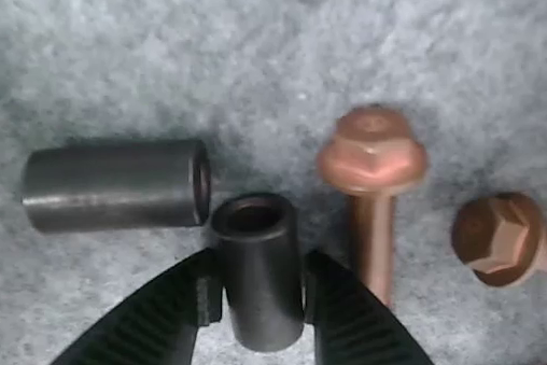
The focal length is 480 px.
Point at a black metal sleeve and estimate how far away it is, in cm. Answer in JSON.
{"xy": [257, 251], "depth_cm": 9.4}
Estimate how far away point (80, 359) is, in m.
0.084
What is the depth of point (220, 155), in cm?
10.6
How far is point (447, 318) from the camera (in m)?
0.129
